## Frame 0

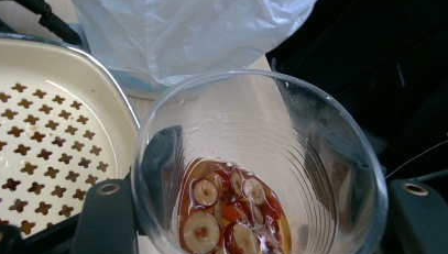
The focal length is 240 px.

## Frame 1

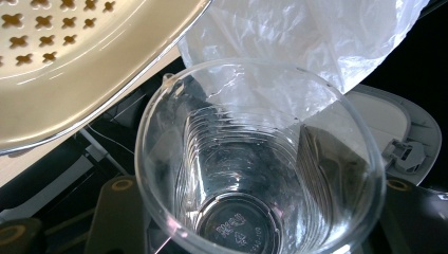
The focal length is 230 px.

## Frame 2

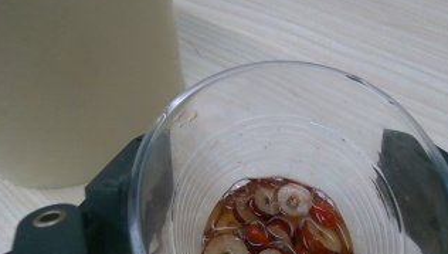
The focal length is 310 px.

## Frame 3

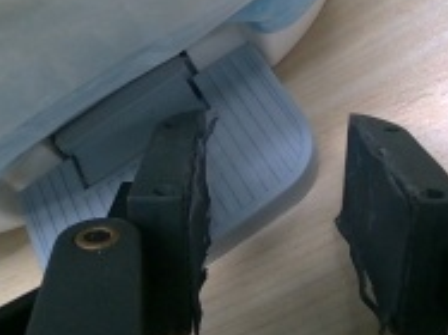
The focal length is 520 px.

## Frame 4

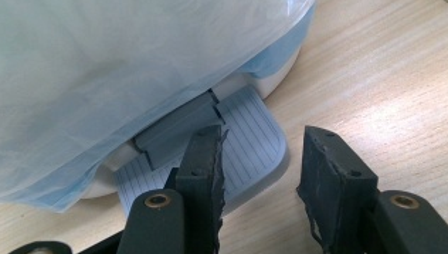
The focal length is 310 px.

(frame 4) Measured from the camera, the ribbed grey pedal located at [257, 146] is 0.11 m away.
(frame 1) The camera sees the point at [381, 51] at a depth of 0.32 m.
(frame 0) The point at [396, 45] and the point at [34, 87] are 1.59 m apart.
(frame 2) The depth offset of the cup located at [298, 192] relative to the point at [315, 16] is -0.16 m.
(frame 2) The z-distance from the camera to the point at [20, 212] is 0.17 m.
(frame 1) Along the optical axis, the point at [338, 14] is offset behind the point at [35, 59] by 0.12 m.
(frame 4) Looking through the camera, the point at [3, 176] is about 0.10 m away.
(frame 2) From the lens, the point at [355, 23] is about 0.24 m away.
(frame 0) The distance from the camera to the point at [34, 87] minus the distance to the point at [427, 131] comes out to -1.32 m.
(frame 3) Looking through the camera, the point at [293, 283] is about 0.11 m away.
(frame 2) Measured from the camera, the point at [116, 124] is 0.16 m away.
